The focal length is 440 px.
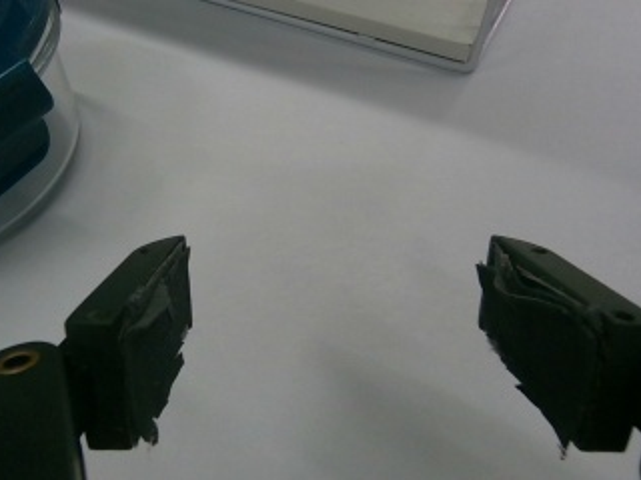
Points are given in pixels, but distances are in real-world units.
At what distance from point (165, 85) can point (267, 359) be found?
0.159 meters

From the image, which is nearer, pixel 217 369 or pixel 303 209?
pixel 217 369

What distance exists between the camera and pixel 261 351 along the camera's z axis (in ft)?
0.492

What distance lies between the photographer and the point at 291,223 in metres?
0.179

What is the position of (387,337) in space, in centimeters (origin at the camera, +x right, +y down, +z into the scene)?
(2.3, 3.4, 15.3)

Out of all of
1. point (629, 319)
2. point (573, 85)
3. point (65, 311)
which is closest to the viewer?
point (629, 319)

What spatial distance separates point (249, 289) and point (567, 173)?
0.475ft

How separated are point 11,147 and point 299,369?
0.118 metres

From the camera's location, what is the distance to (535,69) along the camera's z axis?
0.756ft

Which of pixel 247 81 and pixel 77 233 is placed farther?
pixel 247 81

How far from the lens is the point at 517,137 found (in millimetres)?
204

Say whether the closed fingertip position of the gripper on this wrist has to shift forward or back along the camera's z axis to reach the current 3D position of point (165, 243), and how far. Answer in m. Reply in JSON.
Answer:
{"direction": "back", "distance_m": 0.020}

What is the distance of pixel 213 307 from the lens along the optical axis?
0.159m

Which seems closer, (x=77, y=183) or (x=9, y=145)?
(x=9, y=145)

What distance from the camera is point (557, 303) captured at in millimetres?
76

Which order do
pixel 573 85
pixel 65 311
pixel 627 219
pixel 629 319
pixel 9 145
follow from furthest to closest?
pixel 573 85 > pixel 627 219 > pixel 65 311 > pixel 9 145 > pixel 629 319

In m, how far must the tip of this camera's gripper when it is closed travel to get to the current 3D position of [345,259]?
0.058

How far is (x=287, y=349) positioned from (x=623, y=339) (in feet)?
0.341

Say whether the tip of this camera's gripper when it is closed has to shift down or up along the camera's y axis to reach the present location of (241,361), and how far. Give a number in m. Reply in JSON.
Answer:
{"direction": "down", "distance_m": 0.035}

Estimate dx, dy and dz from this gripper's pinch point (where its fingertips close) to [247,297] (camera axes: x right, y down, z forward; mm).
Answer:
(-31, 15, 48)

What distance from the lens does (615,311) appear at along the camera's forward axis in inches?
2.74

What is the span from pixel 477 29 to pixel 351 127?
0.085 metres

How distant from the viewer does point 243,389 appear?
0.469 feet

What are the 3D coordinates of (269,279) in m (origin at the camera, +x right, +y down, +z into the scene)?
(-0.020, 0.015, 0.165)

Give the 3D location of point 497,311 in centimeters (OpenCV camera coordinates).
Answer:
(3.7, 1.5, 9.2)

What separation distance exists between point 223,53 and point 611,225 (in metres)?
0.207

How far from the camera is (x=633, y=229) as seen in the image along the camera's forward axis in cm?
17.7
